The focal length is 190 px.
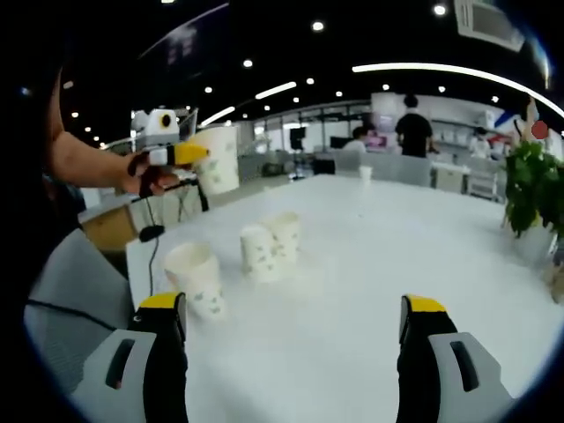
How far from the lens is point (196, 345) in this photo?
0.567 ft

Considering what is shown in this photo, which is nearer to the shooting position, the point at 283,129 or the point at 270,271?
the point at 270,271

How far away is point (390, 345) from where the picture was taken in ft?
0.517

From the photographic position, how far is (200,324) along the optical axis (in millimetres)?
208

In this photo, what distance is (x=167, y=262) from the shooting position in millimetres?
192

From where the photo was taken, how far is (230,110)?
508.8 centimetres

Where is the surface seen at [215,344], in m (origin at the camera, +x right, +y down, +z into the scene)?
(-0.095, 0.164, 0.180)

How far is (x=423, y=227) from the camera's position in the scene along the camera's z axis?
42.4cm

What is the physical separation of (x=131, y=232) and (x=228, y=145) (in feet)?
6.262

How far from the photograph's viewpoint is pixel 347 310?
0.226m

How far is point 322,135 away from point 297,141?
102.6cm

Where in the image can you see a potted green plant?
(536, 189)

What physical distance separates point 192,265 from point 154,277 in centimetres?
18.0

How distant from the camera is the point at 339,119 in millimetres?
4860

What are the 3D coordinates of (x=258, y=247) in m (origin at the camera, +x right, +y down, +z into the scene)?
(-0.050, 0.051, 0.287)

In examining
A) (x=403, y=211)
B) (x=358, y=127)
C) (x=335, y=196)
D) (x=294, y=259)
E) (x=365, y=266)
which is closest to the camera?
(x=365, y=266)

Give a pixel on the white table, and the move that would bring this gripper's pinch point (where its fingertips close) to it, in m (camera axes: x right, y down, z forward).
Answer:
[371, 238], offset (0.177, 0.001, 0.280)

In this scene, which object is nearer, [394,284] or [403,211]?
[394,284]

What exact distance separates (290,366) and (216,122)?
702.0 cm
